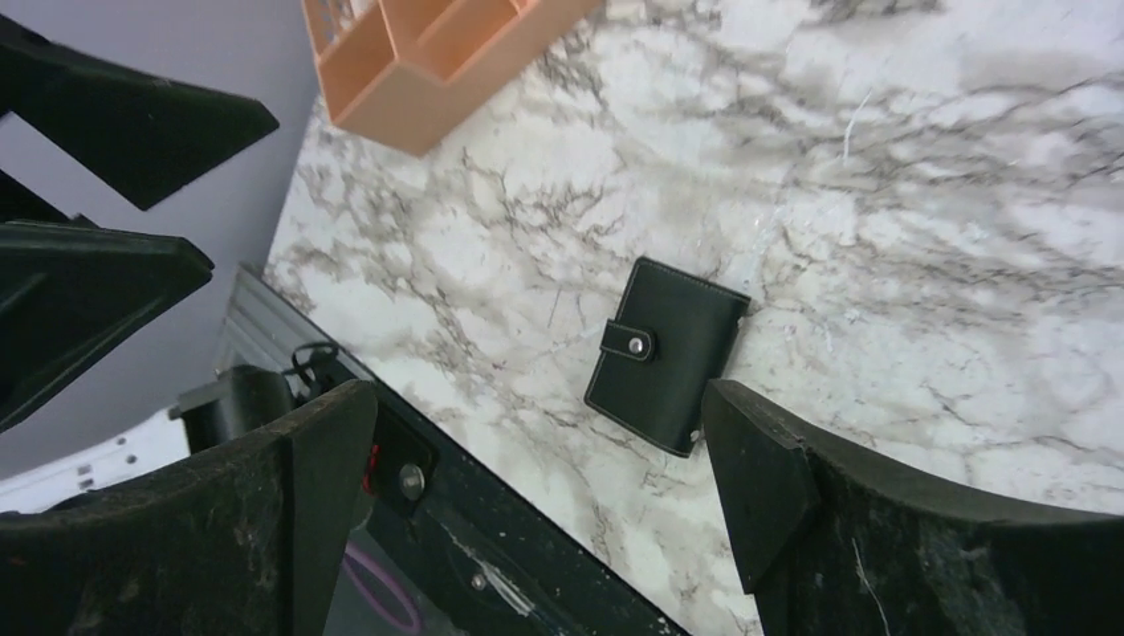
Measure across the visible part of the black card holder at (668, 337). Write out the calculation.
Real span ≈ 10.2 cm
Edges: (631, 430), (693, 276)
Span in the image = √((693 − 631)² + (430 − 276)²) = 166 px
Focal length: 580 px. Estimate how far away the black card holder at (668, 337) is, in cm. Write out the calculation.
Depth = focal length × real span / span in the image = 580 × 10.2 / 166 = 35.6 cm
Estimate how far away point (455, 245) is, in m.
0.48
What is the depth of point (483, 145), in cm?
47.0
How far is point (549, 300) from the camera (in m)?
0.42
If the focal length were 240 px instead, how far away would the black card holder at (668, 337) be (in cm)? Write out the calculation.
Depth = focal length × real span / span in the image = 240 × 10.2 / 166 = 14.7 cm
